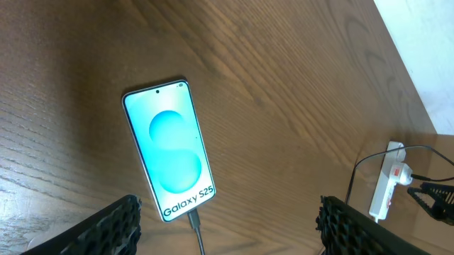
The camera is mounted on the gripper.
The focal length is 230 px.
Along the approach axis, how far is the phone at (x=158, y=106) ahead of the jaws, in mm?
~145 mm.
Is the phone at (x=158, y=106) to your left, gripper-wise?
Yep.
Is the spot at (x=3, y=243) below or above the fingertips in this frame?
Below.
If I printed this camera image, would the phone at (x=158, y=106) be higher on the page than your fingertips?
Yep.
